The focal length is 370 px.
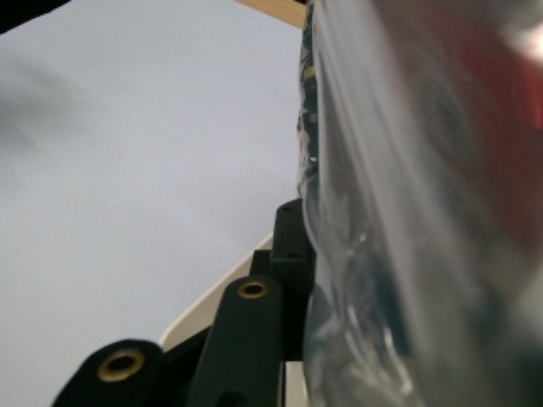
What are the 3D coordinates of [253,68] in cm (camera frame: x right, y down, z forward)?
(-2.0, -16.2, 44.7)

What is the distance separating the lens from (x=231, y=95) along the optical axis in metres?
0.424

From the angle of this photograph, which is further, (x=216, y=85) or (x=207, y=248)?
(x=216, y=85)

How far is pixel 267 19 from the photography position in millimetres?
507

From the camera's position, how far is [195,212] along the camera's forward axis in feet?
1.112

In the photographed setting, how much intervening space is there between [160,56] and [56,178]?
203 millimetres

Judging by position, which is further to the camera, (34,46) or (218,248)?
(34,46)

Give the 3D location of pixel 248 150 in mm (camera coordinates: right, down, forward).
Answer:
(-22, -54, 374)

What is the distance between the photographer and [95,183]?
37.1 cm

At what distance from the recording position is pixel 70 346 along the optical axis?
28.6 cm

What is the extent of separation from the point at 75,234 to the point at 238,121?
18.9cm

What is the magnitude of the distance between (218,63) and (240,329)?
44.5 centimetres

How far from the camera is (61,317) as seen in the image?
0.299 m

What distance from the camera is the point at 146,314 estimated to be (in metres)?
0.292

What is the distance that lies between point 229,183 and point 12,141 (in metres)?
0.249

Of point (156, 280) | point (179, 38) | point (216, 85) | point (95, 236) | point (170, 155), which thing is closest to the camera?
point (156, 280)

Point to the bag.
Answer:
(453, 212)

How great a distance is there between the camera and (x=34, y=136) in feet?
1.372
